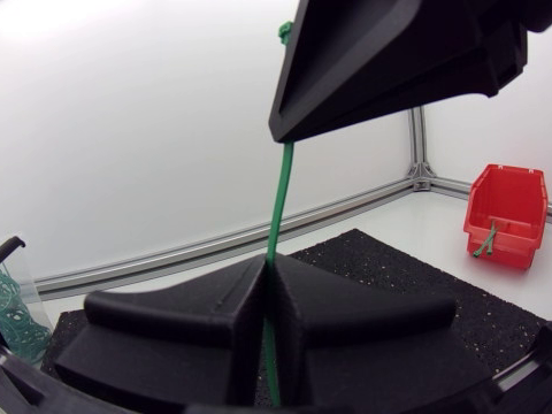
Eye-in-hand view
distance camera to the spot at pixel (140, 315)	1.5 inches
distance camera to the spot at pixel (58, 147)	14.5 inches
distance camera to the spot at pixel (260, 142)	21.2 inches
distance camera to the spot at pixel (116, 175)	17.2 inches
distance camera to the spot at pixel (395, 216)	23.0 inches
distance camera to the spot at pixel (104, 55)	14.2 inches
